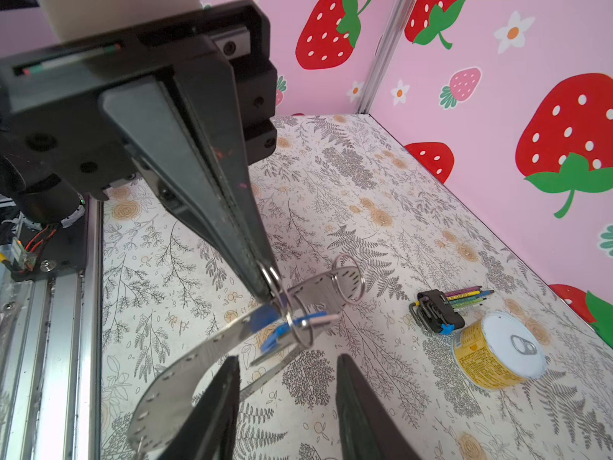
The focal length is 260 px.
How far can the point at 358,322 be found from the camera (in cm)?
36.8

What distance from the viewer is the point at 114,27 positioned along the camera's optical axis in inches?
3.41

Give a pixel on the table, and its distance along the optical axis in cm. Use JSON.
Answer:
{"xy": [383, 191], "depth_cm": 58.3}

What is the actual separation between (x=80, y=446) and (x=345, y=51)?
0.862 metres

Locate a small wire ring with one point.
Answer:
[299, 324]

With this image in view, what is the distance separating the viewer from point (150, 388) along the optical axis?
0.330 feet

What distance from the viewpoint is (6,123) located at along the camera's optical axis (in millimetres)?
70

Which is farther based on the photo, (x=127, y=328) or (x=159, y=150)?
(x=127, y=328)

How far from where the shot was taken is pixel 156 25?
0.297ft

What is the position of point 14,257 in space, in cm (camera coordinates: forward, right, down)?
(28.7, -35.5, 3.1)

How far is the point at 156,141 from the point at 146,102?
13 millimetres

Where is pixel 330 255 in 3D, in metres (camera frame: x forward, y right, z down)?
(0.431, 0.038, 0.038)

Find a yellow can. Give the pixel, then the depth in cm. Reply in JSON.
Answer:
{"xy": [498, 358], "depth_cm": 32.1}

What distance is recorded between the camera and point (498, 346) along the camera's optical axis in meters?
0.330

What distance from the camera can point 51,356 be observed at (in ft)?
0.826

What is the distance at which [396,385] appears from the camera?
33.0cm

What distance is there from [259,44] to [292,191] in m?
0.393

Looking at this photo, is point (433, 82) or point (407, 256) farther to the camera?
point (433, 82)

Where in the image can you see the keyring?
[180,374]

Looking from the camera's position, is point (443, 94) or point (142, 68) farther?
point (443, 94)

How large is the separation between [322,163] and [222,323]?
398 millimetres
